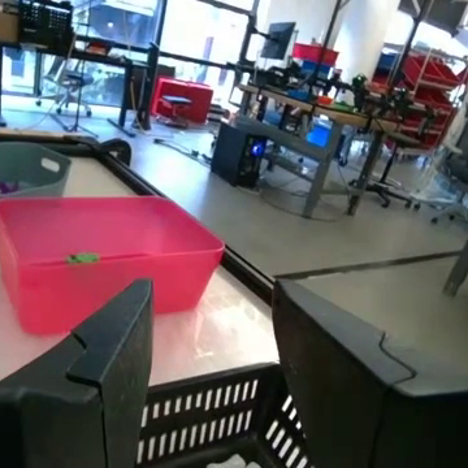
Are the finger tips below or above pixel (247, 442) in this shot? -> above
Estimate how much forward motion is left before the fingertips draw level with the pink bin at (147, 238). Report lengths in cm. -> 34.6 cm
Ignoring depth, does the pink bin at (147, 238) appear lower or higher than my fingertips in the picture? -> higher
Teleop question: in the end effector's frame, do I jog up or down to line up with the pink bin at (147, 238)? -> down
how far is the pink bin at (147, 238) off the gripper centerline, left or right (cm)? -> 5.2 cm left
